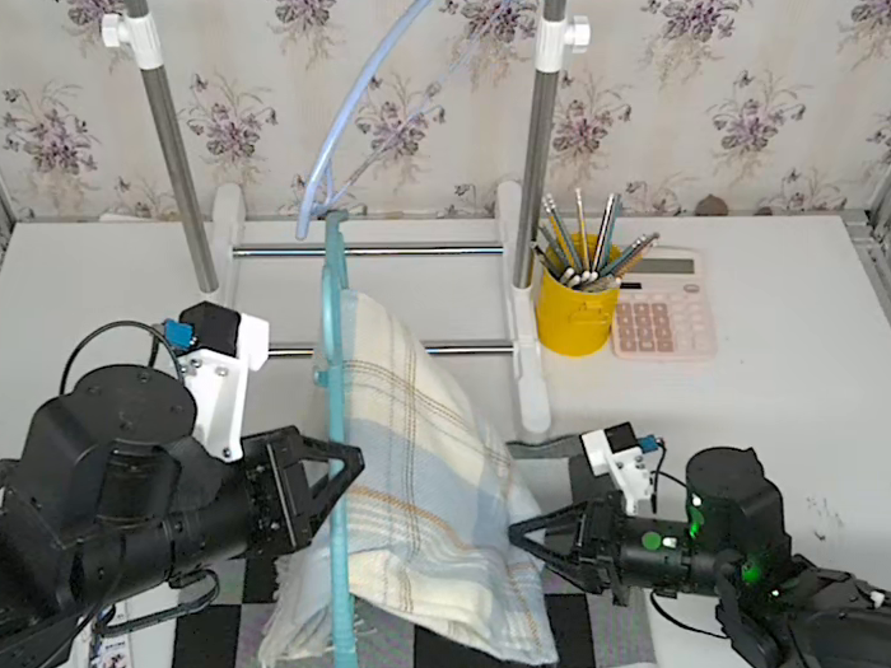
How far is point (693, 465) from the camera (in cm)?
71.2
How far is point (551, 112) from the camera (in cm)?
89.7
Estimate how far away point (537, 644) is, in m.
0.72
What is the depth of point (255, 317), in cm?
55.5
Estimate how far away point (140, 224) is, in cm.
125.2
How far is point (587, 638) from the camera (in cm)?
86.8
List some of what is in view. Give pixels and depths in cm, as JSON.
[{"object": "yellow pencil cup", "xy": [569, 321], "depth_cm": 103.7}, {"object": "pencils in cup", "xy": [578, 257], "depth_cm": 106.5}]
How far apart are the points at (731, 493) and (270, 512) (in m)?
0.36
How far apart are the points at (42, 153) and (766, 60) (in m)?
0.91
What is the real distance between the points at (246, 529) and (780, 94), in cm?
92.1
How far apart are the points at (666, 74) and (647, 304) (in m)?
0.28
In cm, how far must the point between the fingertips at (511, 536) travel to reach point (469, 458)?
9.4
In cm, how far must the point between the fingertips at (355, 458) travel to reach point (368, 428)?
9.5
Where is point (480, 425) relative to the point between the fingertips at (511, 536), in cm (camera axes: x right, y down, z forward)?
-2.7, -9.7, 0.0
